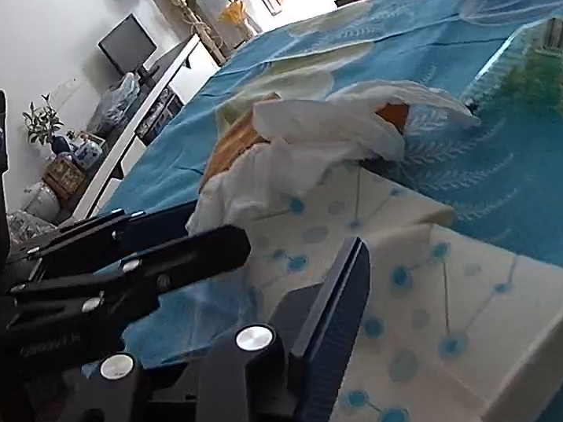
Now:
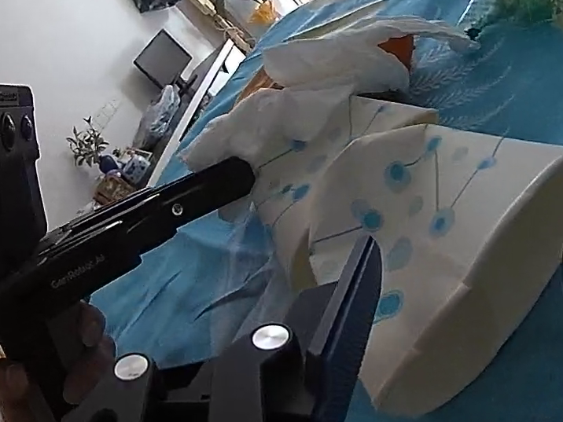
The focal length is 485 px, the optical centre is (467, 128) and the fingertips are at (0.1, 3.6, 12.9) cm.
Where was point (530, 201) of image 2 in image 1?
[551, 342]
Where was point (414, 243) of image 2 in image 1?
[421, 359]
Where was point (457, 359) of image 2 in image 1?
out of view
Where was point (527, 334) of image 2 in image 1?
out of view
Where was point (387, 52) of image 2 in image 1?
[386, 120]
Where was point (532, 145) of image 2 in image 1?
[550, 270]
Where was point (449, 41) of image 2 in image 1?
[449, 113]
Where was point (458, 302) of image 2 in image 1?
out of view
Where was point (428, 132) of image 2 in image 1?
[435, 234]
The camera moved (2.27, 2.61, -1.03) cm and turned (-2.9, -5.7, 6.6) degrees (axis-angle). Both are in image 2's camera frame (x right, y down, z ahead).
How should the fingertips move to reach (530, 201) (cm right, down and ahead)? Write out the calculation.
Same point in image 1: (551, 342)
Lens distortion: too large to triangulate
Depth: about 12.4 cm
Right of the camera = (x - centre x) * depth / focal length = (530 - 467) * 12.4 / 485 = 1.6 cm
Down from the camera = (y - centre y) * depth / focal length = (201 - 128) * 12.4 / 485 = 1.9 cm
From the fingertips = (right, down, depth) - fingertips = (1.6, 1.9, 12.4) - (0.1, 3.6, 12.9) = (1.5, -1.7, -0.5) cm
Between the fingers? no
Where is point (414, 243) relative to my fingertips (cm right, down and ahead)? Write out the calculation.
Same point in image 1: (421, 359)
Lens distortion: too large to triangulate
Depth: about 14.1 cm
Right of the camera = (x - centre x) * depth / focal length = (414 - 467) * 14.1 / 485 = -1.5 cm
Down from the camera = (y - centre y) * depth / focal length = (243 - 128) * 14.1 / 485 = 3.3 cm
From the fingertips = (right, down, depth) - fingertips = (-1.5, 3.3, 14.1) - (0.1, 3.6, 12.9) = (-1.6, -0.3, 1.2) cm
Between the fingers? maybe
